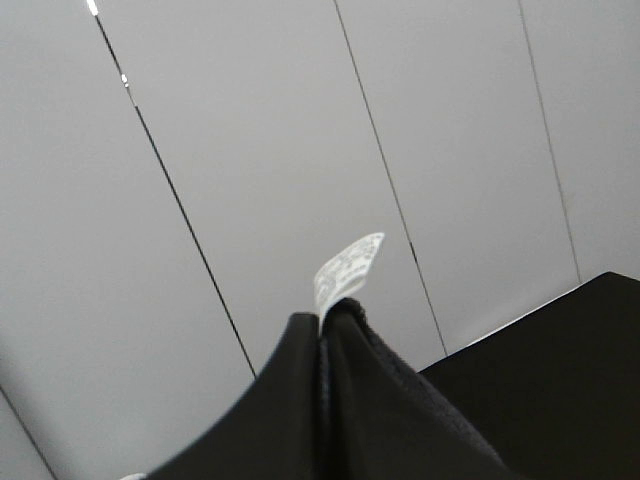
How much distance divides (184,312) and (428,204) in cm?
45.0

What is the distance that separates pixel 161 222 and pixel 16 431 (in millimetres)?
358

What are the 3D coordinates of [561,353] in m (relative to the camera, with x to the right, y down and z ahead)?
(0.459, 0.255, 0.939)

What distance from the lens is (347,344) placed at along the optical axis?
0.321 feet

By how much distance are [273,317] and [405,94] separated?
0.426 meters

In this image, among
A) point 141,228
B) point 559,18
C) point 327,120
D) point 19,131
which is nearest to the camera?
point 19,131

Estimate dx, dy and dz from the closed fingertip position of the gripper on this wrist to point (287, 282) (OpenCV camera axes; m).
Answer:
(-0.050, 0.073, 0.683)

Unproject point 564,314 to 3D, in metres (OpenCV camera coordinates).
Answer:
(0.514, 0.201, 1.039)

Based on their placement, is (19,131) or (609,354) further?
(609,354)

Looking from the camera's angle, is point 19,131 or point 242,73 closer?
point 19,131

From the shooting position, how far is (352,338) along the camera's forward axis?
0.101m

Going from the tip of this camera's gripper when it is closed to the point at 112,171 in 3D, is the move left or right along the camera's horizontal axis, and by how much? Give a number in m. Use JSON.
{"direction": "left", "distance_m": 0.283}

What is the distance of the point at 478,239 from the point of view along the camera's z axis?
935 millimetres

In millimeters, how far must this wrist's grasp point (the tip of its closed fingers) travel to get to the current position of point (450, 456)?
60

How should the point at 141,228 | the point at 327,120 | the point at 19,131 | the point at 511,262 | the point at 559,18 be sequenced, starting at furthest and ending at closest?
the point at 511,262 > the point at 559,18 > the point at 327,120 > the point at 141,228 > the point at 19,131

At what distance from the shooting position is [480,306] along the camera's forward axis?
977 mm

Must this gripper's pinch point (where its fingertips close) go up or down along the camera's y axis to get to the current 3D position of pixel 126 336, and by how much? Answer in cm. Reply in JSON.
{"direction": "down", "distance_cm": 14.3}

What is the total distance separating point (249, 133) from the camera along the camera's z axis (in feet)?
2.417

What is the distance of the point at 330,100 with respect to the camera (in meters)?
0.772

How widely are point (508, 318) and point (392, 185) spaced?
1.327 ft

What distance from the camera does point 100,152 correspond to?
67.5cm

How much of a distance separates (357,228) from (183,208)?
285mm

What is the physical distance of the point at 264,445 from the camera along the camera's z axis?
2.60 inches

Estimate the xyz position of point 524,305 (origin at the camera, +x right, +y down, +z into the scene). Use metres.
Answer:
(0.424, 0.179, 1.021)

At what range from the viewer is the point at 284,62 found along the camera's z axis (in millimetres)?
737

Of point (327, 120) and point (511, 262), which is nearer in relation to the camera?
point (327, 120)

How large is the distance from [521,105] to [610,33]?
0.235m
